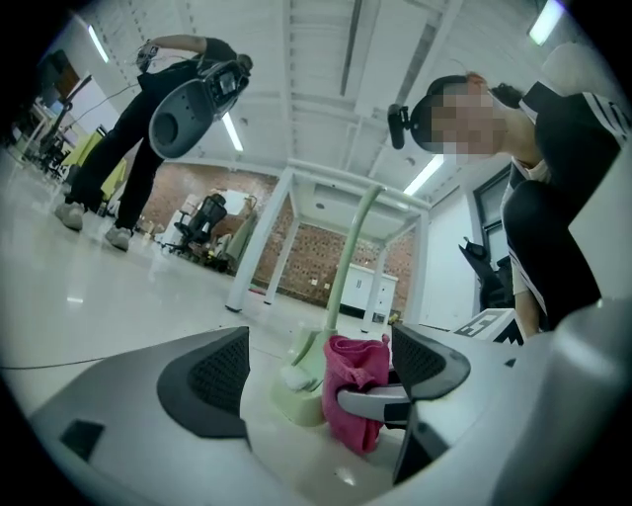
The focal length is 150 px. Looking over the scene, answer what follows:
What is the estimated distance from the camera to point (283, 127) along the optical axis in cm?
227.4

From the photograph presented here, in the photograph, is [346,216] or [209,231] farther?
[209,231]

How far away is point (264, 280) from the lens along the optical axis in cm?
264.0

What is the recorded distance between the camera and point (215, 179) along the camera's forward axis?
3157 mm

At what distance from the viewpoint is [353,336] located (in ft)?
2.530

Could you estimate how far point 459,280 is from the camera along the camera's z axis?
1836mm

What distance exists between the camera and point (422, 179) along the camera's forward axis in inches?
86.65

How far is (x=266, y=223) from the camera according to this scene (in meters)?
0.608

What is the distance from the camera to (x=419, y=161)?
2.288 meters

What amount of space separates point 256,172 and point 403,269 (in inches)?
163.11

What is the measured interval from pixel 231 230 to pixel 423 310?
4.165 metres

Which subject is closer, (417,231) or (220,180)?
(417,231)

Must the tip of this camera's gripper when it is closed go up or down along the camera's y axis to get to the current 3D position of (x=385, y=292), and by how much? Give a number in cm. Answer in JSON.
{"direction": "down", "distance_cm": 58.4}

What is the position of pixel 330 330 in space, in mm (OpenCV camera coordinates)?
(13, 123, 222)

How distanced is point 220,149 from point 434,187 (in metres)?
5.557

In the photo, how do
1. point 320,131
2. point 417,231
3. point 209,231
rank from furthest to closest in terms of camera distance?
point 320,131 → point 209,231 → point 417,231

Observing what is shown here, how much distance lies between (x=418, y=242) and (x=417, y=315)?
1.157 feet

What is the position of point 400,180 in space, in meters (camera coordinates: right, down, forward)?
(1.725, -1.607, 2.871)

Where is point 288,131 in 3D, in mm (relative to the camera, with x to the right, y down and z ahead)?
(-626, -2304, 2335)

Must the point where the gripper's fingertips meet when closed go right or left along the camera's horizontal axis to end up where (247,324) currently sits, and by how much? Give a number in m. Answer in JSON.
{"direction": "left", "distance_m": 0.260}

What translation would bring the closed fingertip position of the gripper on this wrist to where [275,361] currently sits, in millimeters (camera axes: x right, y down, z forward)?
(-113, 190, 175)

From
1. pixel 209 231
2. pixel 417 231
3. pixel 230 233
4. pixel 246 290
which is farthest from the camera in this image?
pixel 230 233

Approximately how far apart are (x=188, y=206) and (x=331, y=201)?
3.767 m

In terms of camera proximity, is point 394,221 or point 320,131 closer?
point 394,221

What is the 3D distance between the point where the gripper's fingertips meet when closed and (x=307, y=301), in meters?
2.639

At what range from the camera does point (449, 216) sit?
2.376 meters

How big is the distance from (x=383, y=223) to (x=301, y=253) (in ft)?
6.934
